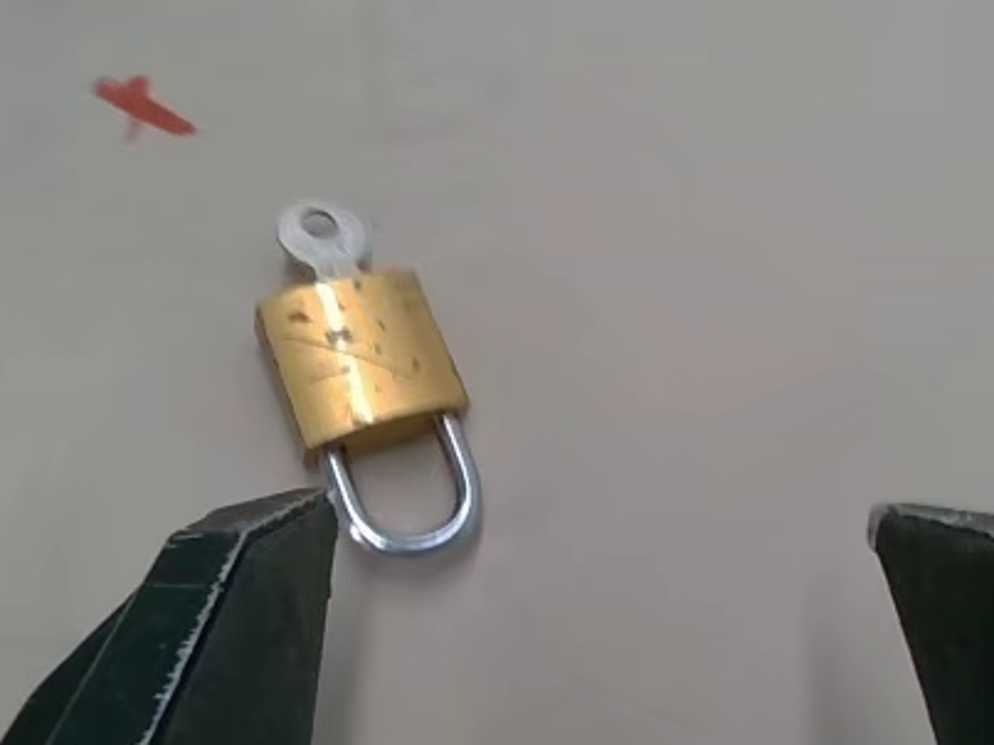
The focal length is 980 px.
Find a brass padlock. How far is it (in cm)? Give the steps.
Pixel: (366, 373)
Opposite edges: (291, 410), (445, 344)
Size in the image = sqrt((445 - 291)^2 + (410 - 344)^2) = 168 px
Actual size ≈ 2.5 cm
Distance from the camera = focal length * actual size / size in the image = 980 * 2.5 / 168 = 14.6 cm
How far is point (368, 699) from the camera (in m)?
0.122
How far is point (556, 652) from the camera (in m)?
0.130
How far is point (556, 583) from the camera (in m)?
0.135
